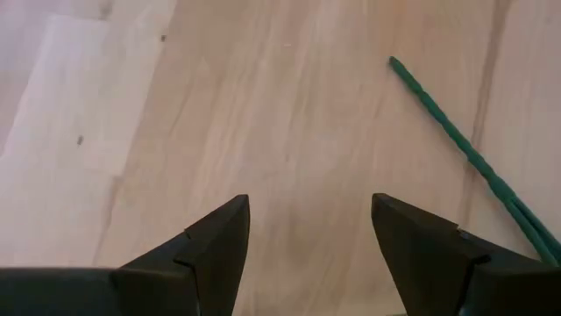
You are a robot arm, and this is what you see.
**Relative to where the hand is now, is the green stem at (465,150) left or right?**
Right, as far as I can tell.

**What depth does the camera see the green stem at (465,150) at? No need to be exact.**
That's 0.14 metres.

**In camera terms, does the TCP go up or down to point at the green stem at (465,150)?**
In the picture, up.

